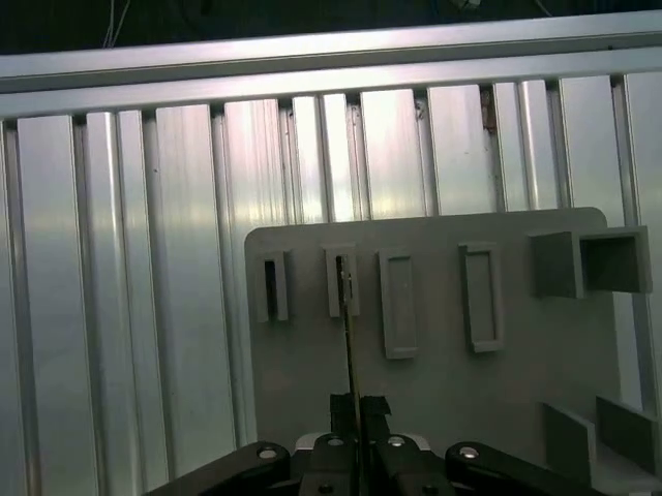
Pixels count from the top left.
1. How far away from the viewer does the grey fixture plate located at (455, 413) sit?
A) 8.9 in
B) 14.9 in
A
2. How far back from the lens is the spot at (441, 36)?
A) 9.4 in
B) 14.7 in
A
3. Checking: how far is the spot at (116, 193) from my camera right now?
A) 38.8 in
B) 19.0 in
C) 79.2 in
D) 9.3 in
D
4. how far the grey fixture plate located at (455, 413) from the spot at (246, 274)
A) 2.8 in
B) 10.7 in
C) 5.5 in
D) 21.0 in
C
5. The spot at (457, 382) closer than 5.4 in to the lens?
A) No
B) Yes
A
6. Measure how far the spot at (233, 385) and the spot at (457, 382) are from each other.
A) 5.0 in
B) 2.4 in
A
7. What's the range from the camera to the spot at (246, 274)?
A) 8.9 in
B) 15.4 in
A
